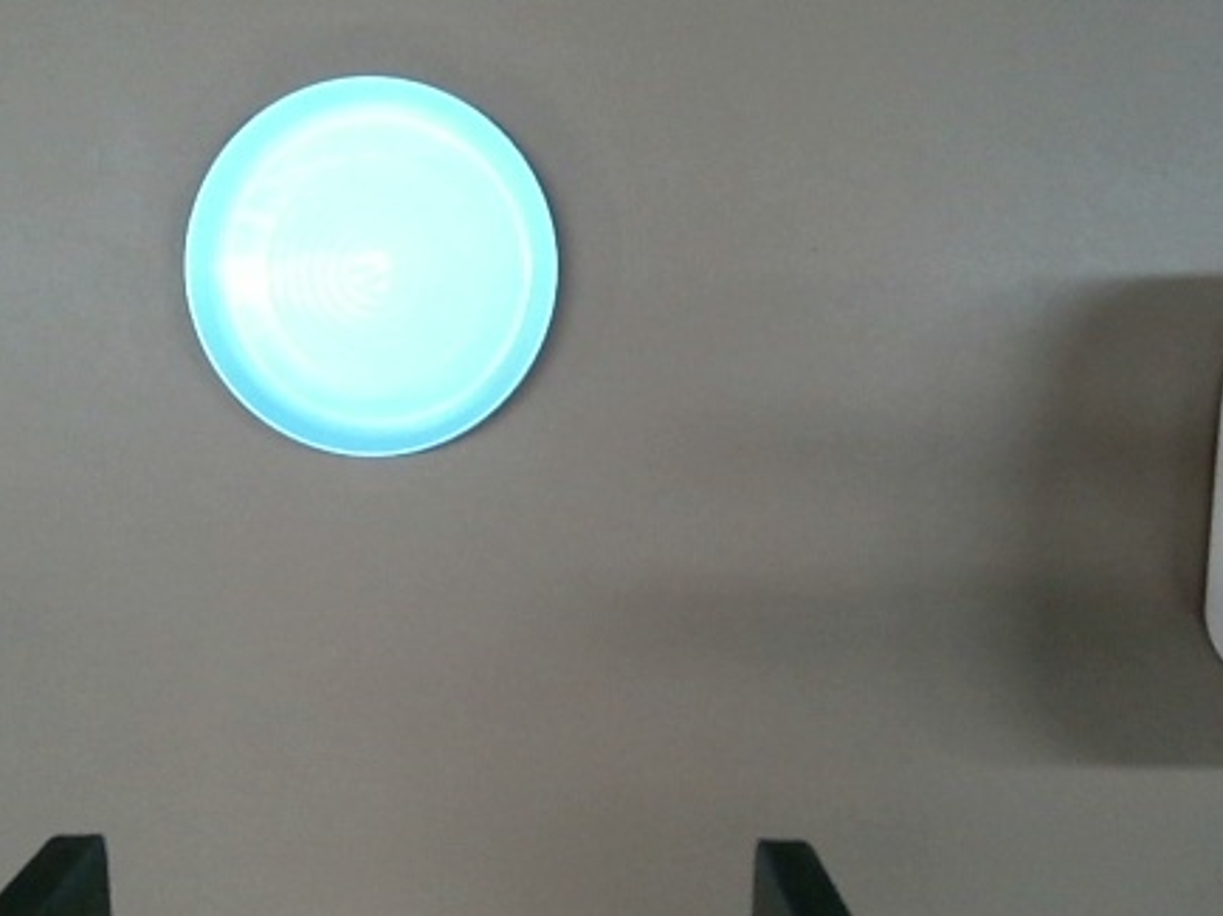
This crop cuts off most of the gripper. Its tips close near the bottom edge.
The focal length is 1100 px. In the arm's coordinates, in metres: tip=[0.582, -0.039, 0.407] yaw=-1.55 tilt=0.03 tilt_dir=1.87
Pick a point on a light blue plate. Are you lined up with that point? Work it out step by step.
Light blue plate: pixel (367, 243)
Going straight down, the gripper lands at: (502, 532)
Offset right in the image ≈ -0.065 m
Offset up in the image ≈ 0.148 m
Image right, in the arm's axes = (cos(yaw), sin(yaw)) = (cos(-1.55), sin(-1.55)) = (0.021, -1.000)
Image up, in the arm's axes = (-sin(yaw), cos(yaw)) = (1.000, 0.021)
Move = offset right × image right + offset up × image up = -0.065 × (0.021, -1.000) + 0.148 × (1.000, 0.021) = (0.147, 0.068) m
Goal = tip + move = (0.582, -0.039) + (0.147, 0.068) = (0.729, 0.029) m
Distance to move = √(0.147² + 0.068²) = 0.162 m
Lined up (within 0.02 m)? 0.162 ≥ 0.02, so no
